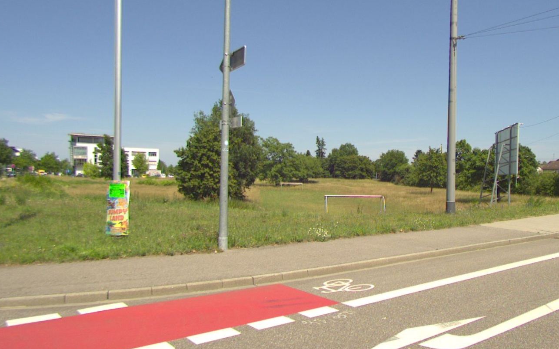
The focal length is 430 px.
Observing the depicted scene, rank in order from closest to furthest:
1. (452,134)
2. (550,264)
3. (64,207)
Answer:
(550,264)
(452,134)
(64,207)

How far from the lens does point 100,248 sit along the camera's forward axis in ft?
27.7

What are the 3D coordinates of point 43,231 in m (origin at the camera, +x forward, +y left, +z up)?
(12.21, 6.31, -1.49)

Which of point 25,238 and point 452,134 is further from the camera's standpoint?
point 452,134

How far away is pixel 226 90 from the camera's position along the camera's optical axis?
29.1 ft

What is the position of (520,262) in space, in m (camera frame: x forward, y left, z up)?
(8.07, -4.73, -1.66)

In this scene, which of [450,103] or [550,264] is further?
[450,103]

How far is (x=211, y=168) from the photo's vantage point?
154 ft

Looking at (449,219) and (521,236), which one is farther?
(449,219)

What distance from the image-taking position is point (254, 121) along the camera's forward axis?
59.1 meters

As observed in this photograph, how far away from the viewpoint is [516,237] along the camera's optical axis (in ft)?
37.4

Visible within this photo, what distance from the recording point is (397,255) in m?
8.53

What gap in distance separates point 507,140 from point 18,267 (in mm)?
39004

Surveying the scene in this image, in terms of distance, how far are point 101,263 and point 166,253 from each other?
44.7 inches

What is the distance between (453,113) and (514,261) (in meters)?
10.3

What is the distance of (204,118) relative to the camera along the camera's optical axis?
2290 inches

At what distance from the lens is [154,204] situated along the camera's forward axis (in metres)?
21.1

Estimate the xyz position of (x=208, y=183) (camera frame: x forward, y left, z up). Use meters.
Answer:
(46.58, 7.39, -0.98)

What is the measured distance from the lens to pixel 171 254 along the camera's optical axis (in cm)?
829

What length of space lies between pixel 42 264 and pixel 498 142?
40668 mm

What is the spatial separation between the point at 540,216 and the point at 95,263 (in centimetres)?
1643

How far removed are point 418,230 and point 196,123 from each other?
1917 inches

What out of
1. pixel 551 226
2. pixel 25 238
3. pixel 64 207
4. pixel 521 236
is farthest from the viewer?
pixel 64 207
